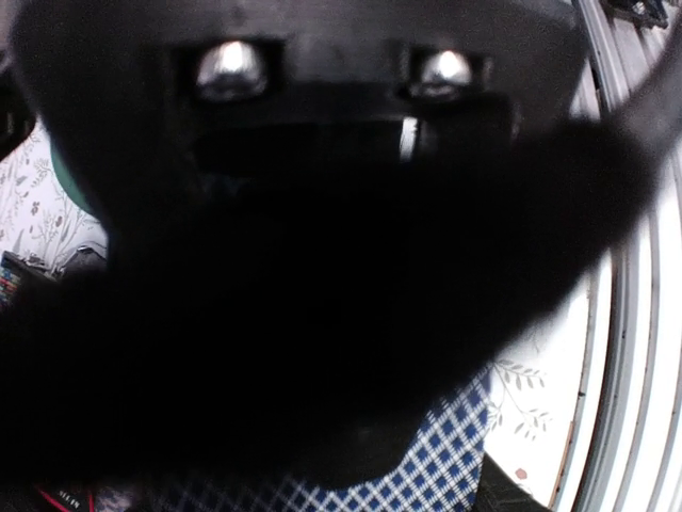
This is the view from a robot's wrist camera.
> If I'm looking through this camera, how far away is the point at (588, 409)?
17.3 cm
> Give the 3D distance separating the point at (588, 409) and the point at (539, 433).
4.6 cm
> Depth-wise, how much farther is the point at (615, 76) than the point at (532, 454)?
3.9 cm
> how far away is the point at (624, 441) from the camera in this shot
14.6 cm
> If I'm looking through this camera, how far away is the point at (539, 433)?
16.1 cm
